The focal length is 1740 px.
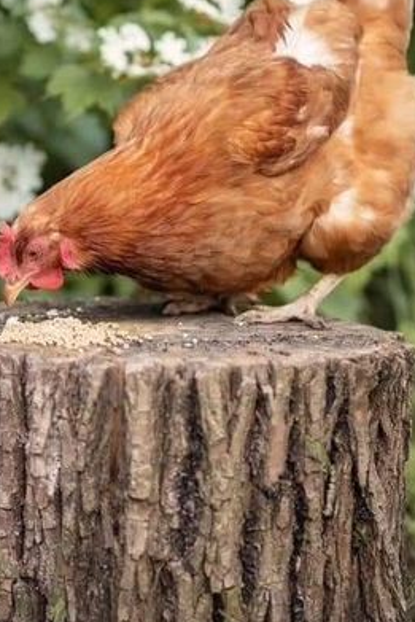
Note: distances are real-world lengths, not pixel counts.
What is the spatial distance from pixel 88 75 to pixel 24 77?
386 millimetres

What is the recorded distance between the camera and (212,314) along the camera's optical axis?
168 inches

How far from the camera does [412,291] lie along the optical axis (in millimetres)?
6722

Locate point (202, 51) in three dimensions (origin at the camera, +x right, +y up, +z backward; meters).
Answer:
(-0.01, 0.74, -4.93)

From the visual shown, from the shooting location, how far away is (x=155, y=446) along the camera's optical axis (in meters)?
3.49

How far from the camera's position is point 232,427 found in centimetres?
352

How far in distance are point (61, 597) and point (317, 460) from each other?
0.59 metres

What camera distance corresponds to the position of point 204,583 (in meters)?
3.54

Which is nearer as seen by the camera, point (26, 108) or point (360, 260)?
point (360, 260)

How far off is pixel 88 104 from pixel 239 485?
1634 millimetres

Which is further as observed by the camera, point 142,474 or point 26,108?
point 26,108

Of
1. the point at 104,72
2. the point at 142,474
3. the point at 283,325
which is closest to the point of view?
the point at 142,474

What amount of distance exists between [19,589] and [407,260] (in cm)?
308

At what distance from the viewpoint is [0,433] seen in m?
3.60

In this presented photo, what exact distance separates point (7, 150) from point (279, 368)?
1944mm

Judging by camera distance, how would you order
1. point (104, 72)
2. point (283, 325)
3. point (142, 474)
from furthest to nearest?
point (104, 72) → point (283, 325) → point (142, 474)

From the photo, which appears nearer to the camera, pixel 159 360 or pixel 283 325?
pixel 159 360

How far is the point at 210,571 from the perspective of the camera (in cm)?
354

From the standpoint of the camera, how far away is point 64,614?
11.7ft

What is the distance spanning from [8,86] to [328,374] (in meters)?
1.90

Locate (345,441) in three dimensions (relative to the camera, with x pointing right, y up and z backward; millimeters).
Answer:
(285, -268, -3631)

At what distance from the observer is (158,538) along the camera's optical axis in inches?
138

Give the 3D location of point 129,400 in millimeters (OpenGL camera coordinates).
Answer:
(-155, -177, -3476)
